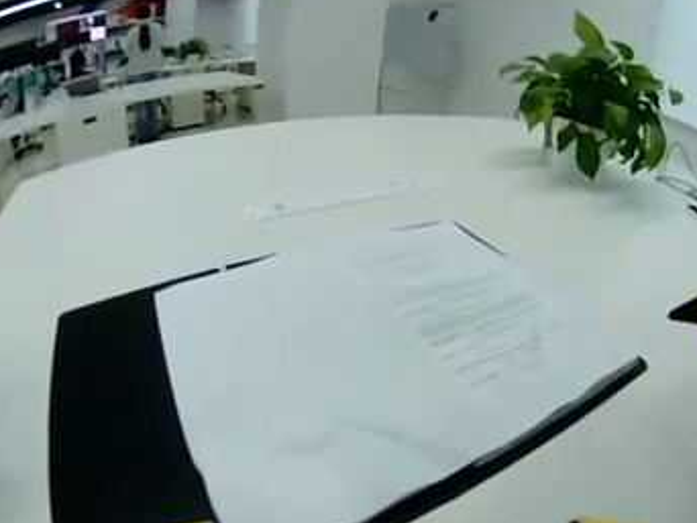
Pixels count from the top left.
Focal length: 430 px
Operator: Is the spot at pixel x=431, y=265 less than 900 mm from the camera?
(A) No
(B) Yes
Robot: B
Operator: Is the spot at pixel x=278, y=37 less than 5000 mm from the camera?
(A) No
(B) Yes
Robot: B
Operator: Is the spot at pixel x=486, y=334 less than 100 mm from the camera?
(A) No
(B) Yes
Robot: A
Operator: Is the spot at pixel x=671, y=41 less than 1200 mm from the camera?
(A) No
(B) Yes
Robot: A
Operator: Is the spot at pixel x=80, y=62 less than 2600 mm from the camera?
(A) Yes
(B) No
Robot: B
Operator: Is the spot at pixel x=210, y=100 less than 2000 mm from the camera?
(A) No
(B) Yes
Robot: A
